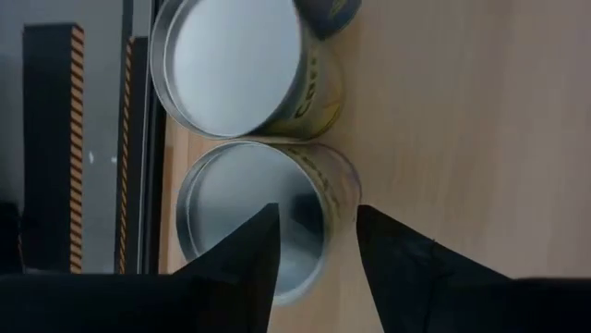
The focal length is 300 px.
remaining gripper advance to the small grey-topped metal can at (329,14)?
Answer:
roughly 9.2 centimeters
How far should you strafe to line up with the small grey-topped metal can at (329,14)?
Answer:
0.7 centimeters to the right
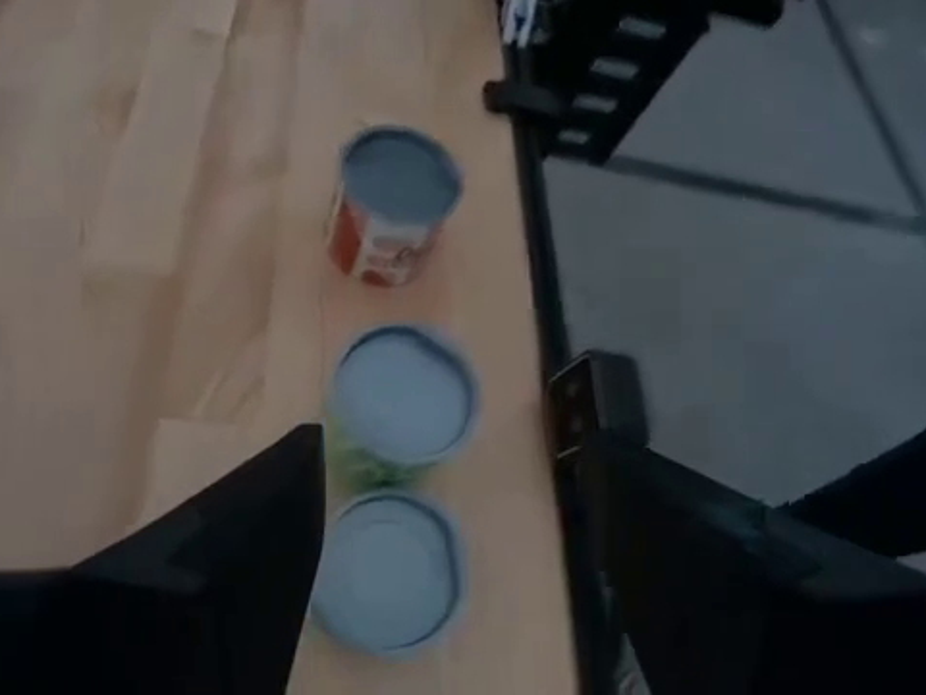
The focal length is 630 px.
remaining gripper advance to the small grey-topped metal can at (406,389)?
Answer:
roughly 14.9 centimeters
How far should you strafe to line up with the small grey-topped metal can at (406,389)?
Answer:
1.1 centimeters to the left
